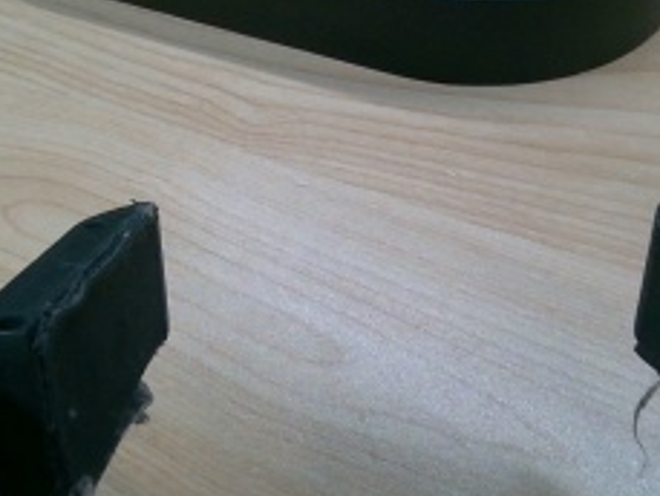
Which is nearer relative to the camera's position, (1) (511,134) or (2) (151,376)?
(2) (151,376)

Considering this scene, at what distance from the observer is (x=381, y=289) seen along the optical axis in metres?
0.150

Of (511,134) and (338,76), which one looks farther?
(338,76)

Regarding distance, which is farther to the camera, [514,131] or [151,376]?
[514,131]

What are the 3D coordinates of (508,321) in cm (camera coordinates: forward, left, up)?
(14.2, -4.1, -1.7)

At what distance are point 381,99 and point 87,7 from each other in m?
0.123

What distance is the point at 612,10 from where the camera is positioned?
0.173m

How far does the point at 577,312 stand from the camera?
142mm

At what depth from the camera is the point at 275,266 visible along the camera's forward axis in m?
0.156

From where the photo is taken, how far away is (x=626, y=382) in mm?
131

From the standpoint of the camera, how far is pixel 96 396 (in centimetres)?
7.6

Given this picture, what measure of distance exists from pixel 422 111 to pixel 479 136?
20 mm

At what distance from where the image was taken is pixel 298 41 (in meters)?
0.203

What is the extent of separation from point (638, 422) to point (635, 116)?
9.3 cm

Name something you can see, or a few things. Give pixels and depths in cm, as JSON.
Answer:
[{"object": "tray wall", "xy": [318, 7], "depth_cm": 18.8}]

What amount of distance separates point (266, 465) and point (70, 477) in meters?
0.062

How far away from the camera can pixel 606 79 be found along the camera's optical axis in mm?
187

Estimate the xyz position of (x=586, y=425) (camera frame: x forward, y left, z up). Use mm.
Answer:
(127, -52, -36)
